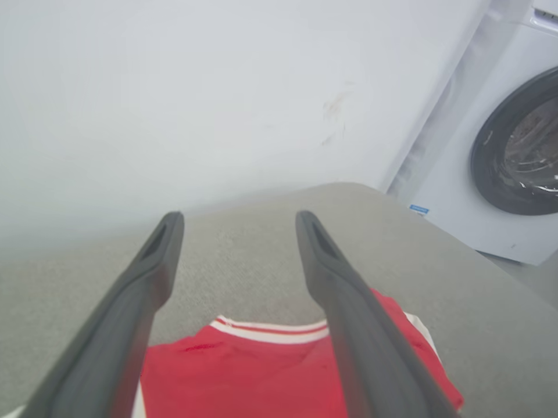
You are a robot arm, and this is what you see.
Question: depth check: pixel (204,162) vs pixel (130,279), which is farther
Answer: Pixel (204,162)

Question: What distance is pixel (66,128) from the camera at? Measure in millimetres.
Answer: 333 mm

Question: How far does the camera sit from the garment at (251,371)? Measure in millimetres.
Answer: 234 mm

Question: Which object lies further away from the lens, pixel (161,141) or pixel (458,254)?
Answer: Pixel (458,254)

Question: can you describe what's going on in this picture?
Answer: a gripper with two grey fingers is held over a red piece of clothing with white trim, lying on a grey floor. behind it is a plain white wall with a small scuffed patch. a white front-loading washing machine with a dark round door is partly visible at the upper right.

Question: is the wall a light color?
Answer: yes, the wall is white or very pale.

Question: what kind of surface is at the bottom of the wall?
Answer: a plain grey floor

